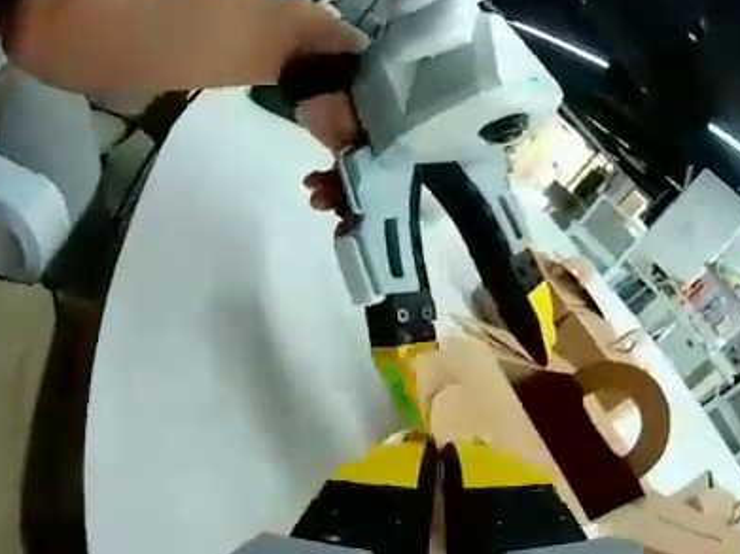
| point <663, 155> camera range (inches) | 154.6 |
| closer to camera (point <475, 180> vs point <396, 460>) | point <396, 460> |
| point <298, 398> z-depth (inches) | 8.3 |
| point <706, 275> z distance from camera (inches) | 114.8 |
